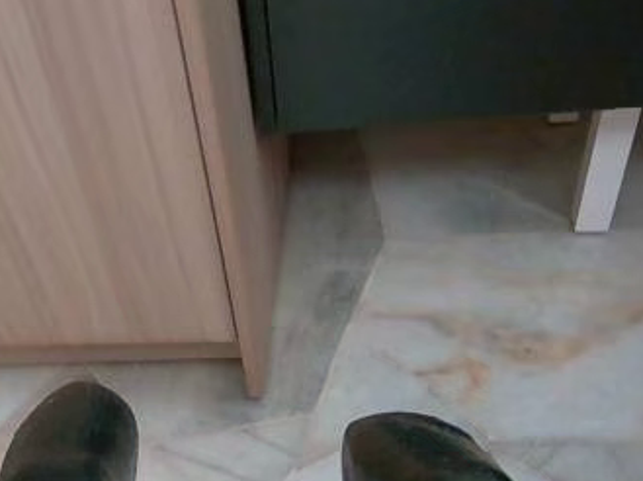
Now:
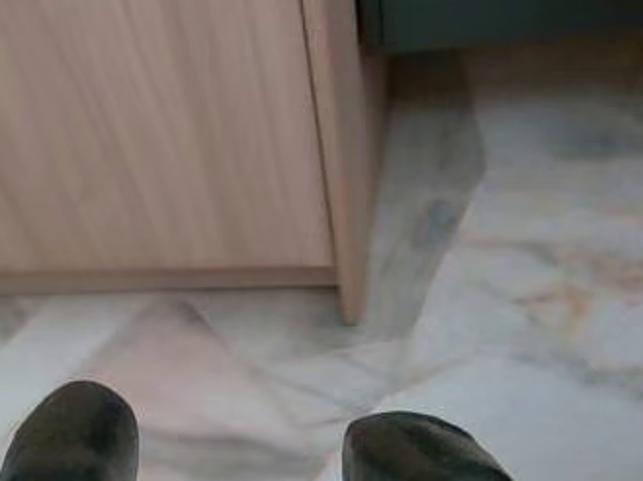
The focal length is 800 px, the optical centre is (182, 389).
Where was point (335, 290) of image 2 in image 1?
[237, 362]
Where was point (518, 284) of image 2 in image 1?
[418, 356]
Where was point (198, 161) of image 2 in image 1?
[95, 238]
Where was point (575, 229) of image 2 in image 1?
[470, 301]
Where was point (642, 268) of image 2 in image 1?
[533, 339]
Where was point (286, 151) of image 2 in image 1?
[183, 230]
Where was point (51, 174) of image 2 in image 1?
out of view
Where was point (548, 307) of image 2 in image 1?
[446, 379]
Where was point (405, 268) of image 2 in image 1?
[308, 340]
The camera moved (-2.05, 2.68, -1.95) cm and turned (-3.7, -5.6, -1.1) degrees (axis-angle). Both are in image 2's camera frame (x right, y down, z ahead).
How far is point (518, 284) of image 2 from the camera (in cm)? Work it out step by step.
In image 1: (418, 356)
Lens distortion: small
Without the rotation = (418, 356) rotated by (3.7, 5.6, 1.1) degrees = (508, 307)
Shift in y = 307 − 284 = 23 px
Pixels from centre = 307 − 389 = -82 px
Depth = (focal length × move down − pixels from centre × move ahead) / shift = (800 × 2.68 − (-82) × (-1.95)) / 23 = (2144 − 159.9) / 23 = 1984.1 / 23 = 86.3 cm
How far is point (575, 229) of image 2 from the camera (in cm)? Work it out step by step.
In image 1: (470, 301)
Lens distortion: small
Without the rotation = (470, 301) rotated by (3.7, 5.6, 1.1) degrees = (567, 250)
Shift in y = 250 − 229 = 21 px
Pixels from centre = 250 − 389 = -139 px
Depth = (focal length × move down − pixels from centre × move ahead) / shift = (800 × 2.68 − (-139) × (-1.95)) / 21 = (2144 − 271.05) / 21 = 1872.95 / 21 = 89.2 cm
